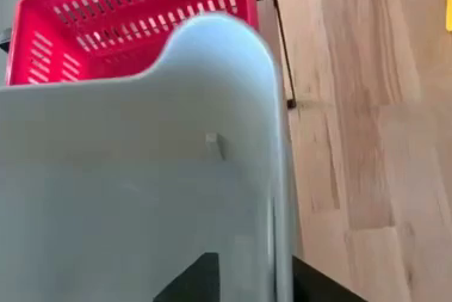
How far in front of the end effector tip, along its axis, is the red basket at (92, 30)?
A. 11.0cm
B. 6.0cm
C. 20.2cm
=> C.
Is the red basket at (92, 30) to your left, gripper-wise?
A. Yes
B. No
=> A.
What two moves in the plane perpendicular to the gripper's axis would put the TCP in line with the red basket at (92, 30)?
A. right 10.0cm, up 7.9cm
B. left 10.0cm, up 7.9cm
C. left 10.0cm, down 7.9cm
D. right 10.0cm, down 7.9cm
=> B.
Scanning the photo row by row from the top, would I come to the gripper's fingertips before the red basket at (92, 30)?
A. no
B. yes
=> A.
